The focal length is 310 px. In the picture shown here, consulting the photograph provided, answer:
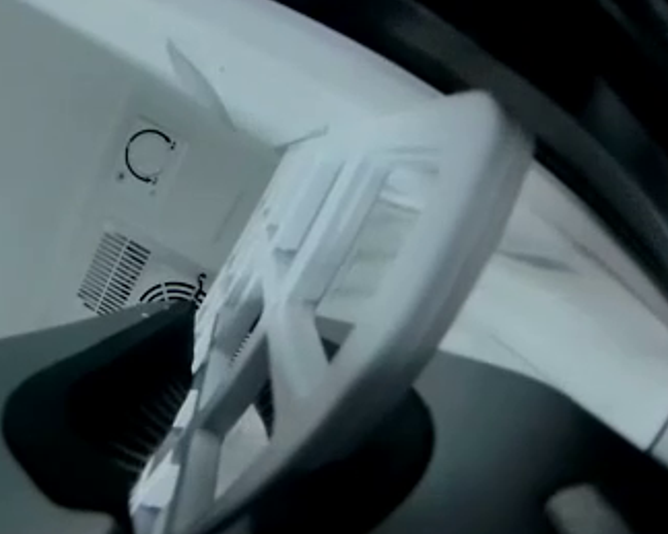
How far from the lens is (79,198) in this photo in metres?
0.210

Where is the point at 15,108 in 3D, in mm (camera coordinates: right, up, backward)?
(-283, 125, -157)

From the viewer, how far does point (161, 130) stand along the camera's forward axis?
212mm

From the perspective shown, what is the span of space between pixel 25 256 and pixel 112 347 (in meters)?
0.284

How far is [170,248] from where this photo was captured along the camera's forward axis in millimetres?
249

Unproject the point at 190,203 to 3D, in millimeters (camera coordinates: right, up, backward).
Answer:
(-119, 50, -241)

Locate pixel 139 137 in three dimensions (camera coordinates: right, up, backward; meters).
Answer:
(-0.160, 0.103, -0.208)

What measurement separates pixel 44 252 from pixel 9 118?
138 mm

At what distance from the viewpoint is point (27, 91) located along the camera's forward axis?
155 mm

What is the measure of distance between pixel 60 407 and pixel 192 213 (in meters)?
0.225

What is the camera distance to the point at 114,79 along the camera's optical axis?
179 millimetres

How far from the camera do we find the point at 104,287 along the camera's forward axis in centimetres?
24.6

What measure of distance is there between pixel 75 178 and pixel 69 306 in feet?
0.436

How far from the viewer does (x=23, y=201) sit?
0.633ft

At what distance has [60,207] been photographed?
0.678 ft

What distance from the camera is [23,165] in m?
0.181

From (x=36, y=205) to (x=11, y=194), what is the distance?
0.104 ft
